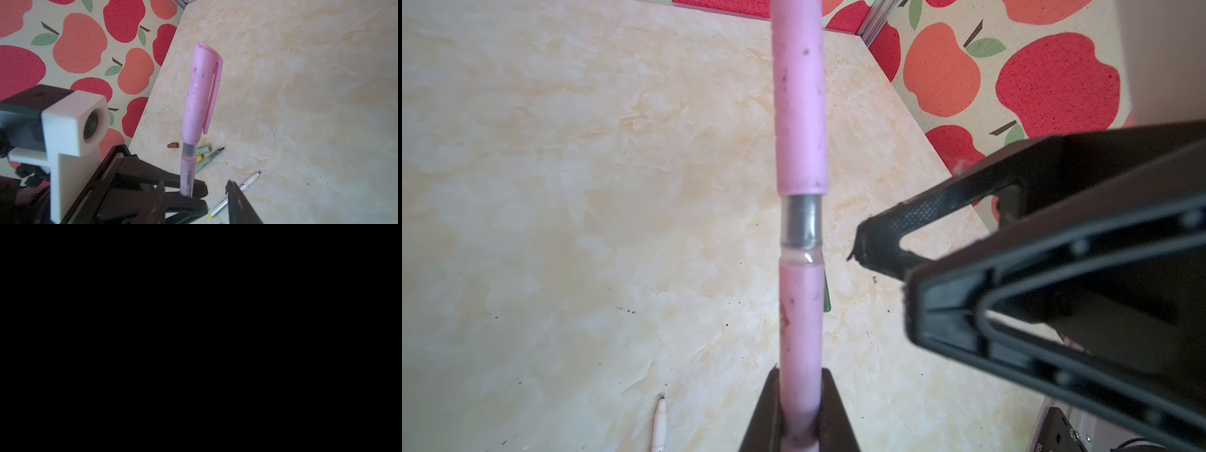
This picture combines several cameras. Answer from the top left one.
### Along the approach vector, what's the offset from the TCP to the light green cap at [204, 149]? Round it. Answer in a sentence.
Looking down the gripper's axis, the fingertips are behind the light green cap at [204, 149] by 21 centimetres.

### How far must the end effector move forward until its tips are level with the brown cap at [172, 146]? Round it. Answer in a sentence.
The remaining forward travel before the fingers are even with the brown cap at [172, 146] is 28 centimetres.

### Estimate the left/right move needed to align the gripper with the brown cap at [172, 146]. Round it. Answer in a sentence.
The horizontal offset in the image from the tool tip to the brown cap at [172, 146] is 6 centimetres left.

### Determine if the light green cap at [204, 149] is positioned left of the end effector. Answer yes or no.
no

